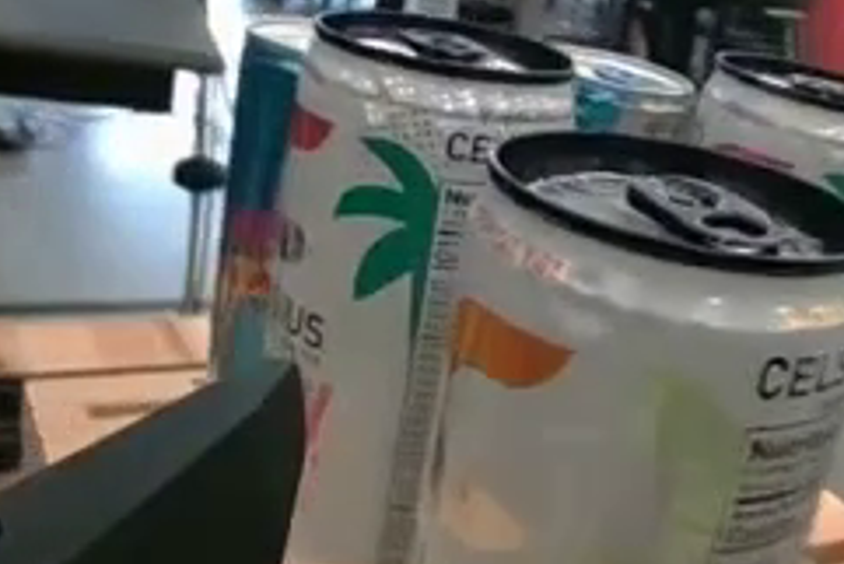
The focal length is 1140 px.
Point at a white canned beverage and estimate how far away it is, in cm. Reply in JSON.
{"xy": [663, 299], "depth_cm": 13.5}
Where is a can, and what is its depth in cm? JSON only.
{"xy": [789, 113], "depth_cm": 27.7}
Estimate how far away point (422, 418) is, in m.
0.232
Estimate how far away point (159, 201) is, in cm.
337.1
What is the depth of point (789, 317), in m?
0.138
